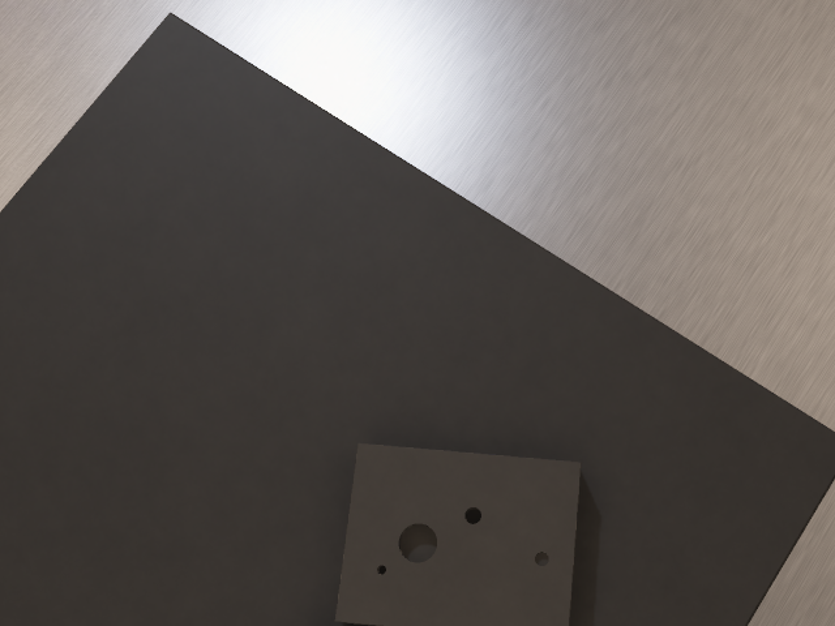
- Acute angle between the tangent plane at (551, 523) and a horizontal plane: 0 deg
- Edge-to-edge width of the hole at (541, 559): 1 cm
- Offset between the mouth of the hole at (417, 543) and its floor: 1 cm
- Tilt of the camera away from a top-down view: 17 deg
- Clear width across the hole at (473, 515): 1 cm
